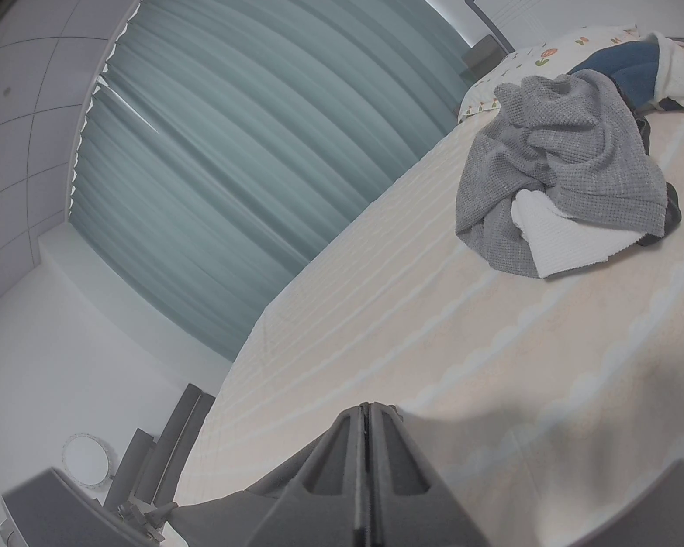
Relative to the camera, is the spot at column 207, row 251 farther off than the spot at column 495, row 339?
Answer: yes
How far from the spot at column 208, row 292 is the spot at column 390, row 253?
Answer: 189.7cm
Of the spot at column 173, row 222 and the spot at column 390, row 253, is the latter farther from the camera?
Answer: no
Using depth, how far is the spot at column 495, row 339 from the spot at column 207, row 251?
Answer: 192.8cm
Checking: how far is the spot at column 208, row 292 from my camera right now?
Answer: 185.3cm
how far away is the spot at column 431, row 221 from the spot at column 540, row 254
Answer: 28.6cm
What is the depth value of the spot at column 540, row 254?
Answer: 14.9cm
